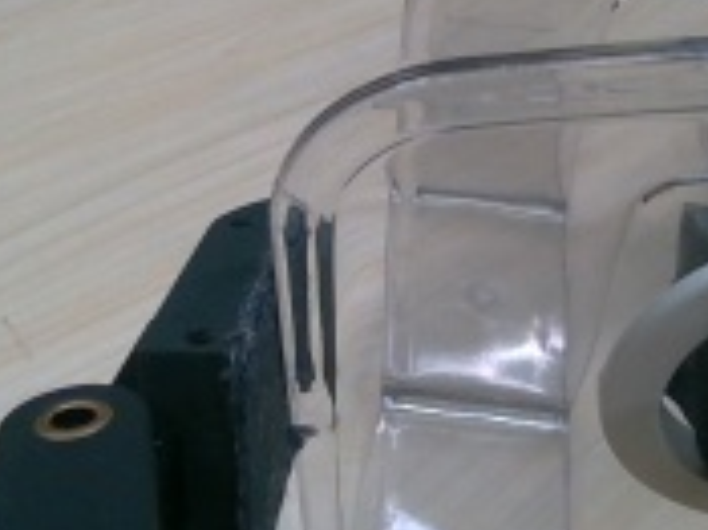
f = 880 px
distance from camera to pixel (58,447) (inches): 2.6
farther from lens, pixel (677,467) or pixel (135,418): pixel (677,467)
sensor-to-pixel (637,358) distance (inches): 3.4
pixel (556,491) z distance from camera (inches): 7.9
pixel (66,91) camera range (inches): 13.1
